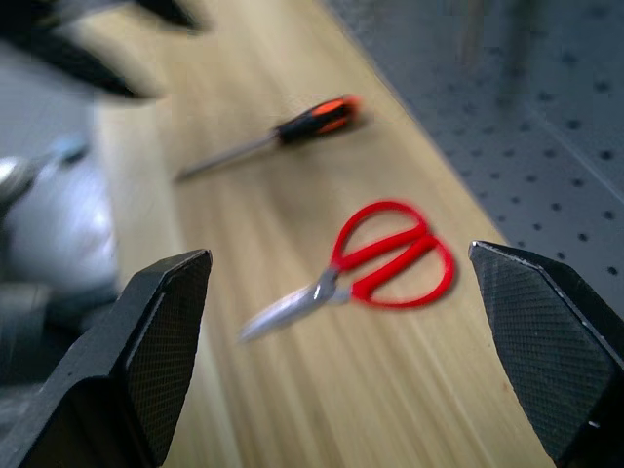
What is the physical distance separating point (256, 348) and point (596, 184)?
22.7 cm

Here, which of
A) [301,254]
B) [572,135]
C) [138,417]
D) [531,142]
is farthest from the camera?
[301,254]

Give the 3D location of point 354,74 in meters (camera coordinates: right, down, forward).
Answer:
(0.049, -0.170, 0.411)

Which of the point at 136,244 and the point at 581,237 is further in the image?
the point at 136,244

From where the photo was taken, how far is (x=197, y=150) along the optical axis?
0.361 m

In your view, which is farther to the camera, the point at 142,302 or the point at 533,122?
the point at 533,122

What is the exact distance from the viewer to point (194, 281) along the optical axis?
0.292 ft

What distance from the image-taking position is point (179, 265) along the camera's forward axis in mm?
83

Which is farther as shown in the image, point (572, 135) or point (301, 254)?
point (301, 254)

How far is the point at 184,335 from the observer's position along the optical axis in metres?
0.081

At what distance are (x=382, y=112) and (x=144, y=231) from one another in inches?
9.72

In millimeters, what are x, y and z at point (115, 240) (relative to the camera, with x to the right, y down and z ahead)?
(-159, 6, 316)

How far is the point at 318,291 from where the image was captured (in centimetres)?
28.2

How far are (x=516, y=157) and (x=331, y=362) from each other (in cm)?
18.7

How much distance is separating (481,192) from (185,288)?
282 millimetres

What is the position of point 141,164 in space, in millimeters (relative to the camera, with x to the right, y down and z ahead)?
(-155, -64, 355)

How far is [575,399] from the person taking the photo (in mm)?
64

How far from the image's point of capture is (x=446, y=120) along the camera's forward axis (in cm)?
32.1

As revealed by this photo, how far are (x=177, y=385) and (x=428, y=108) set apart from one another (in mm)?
326

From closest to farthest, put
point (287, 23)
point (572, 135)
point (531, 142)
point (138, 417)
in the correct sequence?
point (138, 417) < point (572, 135) < point (531, 142) < point (287, 23)

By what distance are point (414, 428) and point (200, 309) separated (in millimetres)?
196

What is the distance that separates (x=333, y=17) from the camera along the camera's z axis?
0.462 metres

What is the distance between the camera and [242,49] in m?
0.441
